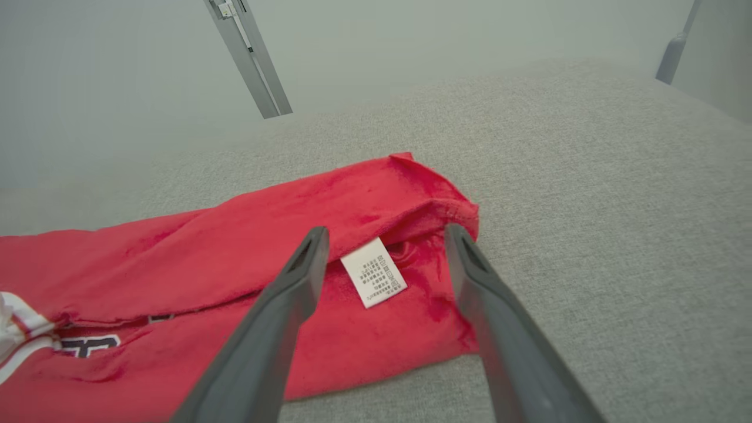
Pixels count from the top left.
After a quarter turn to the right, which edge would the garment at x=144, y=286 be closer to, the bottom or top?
top
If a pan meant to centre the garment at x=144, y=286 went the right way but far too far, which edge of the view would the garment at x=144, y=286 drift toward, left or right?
right
